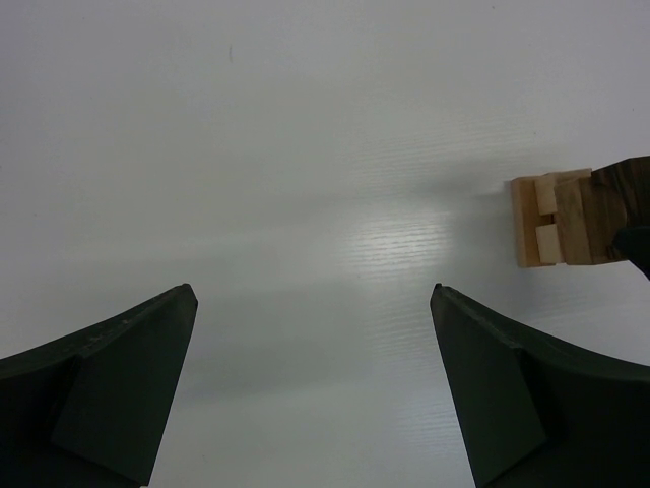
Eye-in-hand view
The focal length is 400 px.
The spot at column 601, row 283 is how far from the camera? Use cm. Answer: 33 centimetres.
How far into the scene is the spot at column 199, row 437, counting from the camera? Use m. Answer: The depth is 0.32 metres.
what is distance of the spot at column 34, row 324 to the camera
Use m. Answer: Somewhere near 0.32 metres.
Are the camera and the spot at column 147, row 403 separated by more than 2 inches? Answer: yes
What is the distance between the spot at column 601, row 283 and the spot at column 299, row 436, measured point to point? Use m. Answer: That's roughly 0.28 metres.
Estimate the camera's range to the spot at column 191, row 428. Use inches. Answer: Looks like 13 inches.
